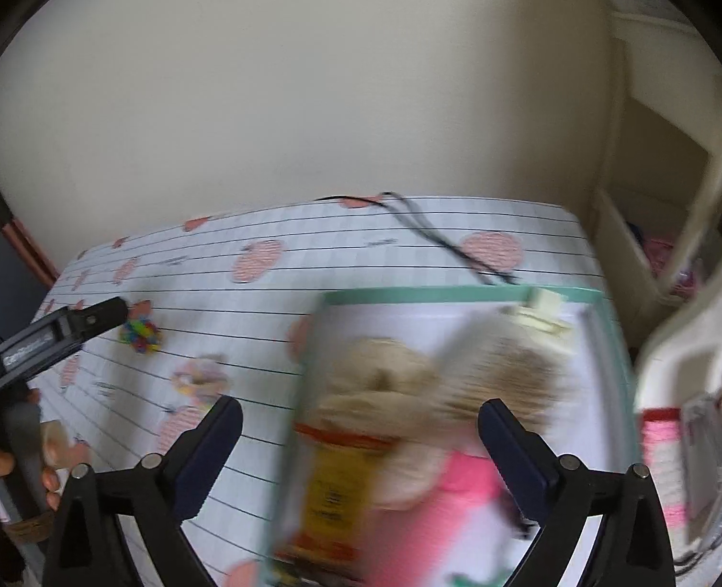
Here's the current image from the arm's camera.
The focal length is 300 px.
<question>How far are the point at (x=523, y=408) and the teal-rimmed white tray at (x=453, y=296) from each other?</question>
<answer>approx. 4.4 in</answer>
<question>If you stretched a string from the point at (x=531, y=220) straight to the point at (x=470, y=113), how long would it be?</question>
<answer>approx. 6.2 in</answer>
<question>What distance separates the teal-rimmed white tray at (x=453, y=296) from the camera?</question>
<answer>approx. 8.4 in</answer>
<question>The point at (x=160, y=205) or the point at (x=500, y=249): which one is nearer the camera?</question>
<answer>the point at (x=500, y=249)</answer>
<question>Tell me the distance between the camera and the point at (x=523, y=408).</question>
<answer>approx. 4.5 in</answer>
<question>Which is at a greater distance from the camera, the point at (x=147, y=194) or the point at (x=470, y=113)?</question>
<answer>the point at (x=147, y=194)</answer>
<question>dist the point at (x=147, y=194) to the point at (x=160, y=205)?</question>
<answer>approx. 1.8 in</answer>
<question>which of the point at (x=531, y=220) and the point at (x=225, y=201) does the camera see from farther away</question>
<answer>the point at (x=225, y=201)</answer>
